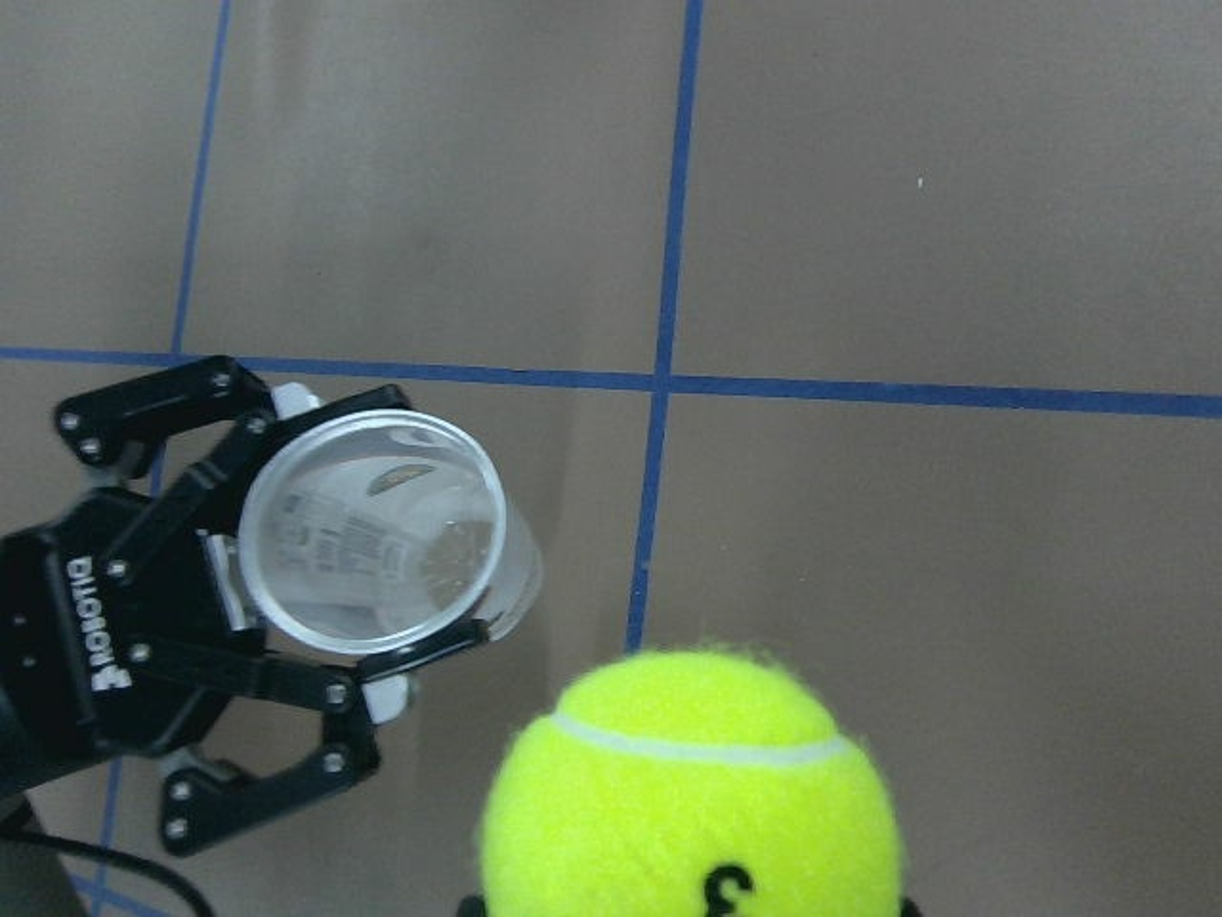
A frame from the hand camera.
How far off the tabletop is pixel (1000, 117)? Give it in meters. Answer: ~0.000 meters
